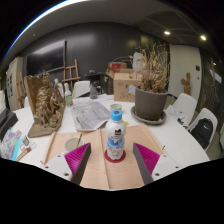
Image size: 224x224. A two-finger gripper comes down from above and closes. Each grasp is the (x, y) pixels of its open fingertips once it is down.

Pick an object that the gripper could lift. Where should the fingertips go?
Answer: [[101, 122], [130, 123]]

